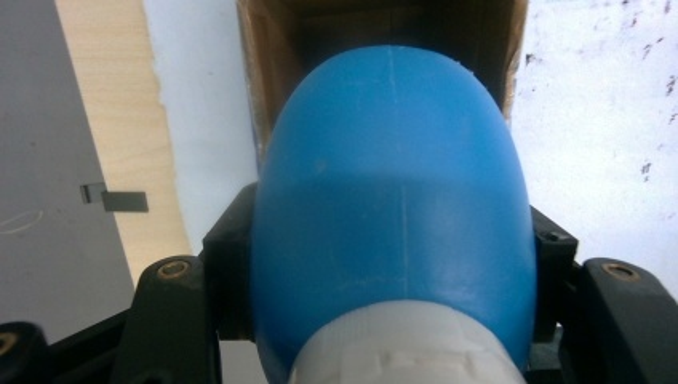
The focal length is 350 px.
Operator: depth check: the spot at pixel (282, 359) beyond the spot at pixel (570, 82)?
Robot: Nope
Operator: Which one is deeper in the image, the spot at pixel (658, 191) or the spot at pixel (40, 61)?
Robot: The spot at pixel (40, 61)
Operator: For this image, determine the depth of the spot at pixel (584, 111).
Robot: 28.4 cm
Operator: i need the depth for the spot at pixel (563, 47)
Robot: 27.0 cm
Operator: Checking: how far is the spot at pixel (82, 240) from my camera right now?
Robot: 109.7 cm
Operator: What's the length of the vector from the spot at pixel (282, 359) to the spot at pixel (82, 240)?
Robot: 131.3 cm
